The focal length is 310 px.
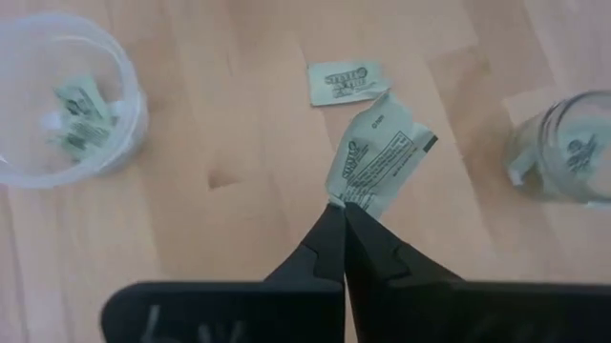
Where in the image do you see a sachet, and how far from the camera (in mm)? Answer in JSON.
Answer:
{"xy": [379, 154], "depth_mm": 109}

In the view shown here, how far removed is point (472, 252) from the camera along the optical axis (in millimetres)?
223

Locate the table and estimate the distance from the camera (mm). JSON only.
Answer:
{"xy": [240, 143], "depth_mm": 231}

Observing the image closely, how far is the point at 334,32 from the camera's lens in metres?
0.247

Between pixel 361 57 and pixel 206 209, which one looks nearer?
pixel 206 209

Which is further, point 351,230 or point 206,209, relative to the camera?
point 206,209

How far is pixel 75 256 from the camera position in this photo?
0.215 metres

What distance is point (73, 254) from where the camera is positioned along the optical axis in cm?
21.5

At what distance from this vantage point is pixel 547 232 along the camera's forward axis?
0.744 ft

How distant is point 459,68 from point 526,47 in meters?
0.061

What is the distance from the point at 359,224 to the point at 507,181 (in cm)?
20.1

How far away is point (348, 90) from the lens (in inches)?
9.36

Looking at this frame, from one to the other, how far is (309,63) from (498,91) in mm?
152

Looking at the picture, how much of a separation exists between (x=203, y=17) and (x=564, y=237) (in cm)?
32.5

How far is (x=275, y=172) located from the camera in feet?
0.748

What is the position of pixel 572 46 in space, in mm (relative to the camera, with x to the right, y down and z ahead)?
(220, -103, 251)

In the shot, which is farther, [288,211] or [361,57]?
[361,57]

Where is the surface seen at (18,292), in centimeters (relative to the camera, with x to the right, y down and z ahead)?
(-19.7, 8.3, 21.0)

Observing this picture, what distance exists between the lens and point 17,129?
0.688 feet
